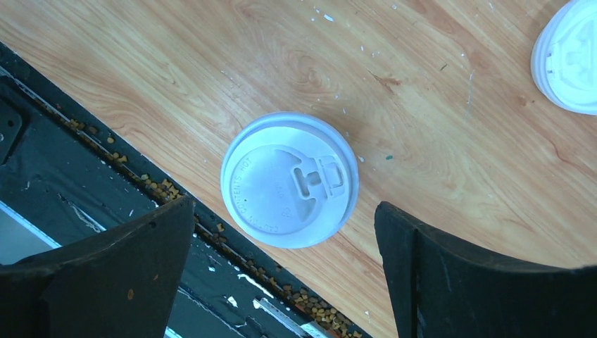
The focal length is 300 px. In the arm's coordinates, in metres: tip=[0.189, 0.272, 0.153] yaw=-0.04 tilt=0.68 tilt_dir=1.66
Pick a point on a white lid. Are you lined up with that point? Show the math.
White lid: at (288, 176)
Spot straight below the gripper: (293, 183)
Error right in the picture ≈ -0.002 m
Error up in the picture ≈ 0.005 m
Picture right, in the arm's axes = (cos(yaw), sin(yaw)) = (cos(-0.04), sin(-0.04)) = (0.999, -0.040)
Picture up, in the arm's axes = (-sin(yaw), cos(yaw)) = (0.040, 0.999)
Move = error right * picture right + error up * picture up = -0.002 * (0.999, -0.040) + 0.005 * (0.040, 0.999) = (-0.002, 0.005) m
New position = tip + move = (0.189, 0.272) + (-0.002, 0.005) = (0.187, 0.277) m
Length of the move = sqrt((-0.002)^2 + 0.005^2) = 0.005 m
Lined up (within 0.02 m)? 0.005 < 0.02, so yes
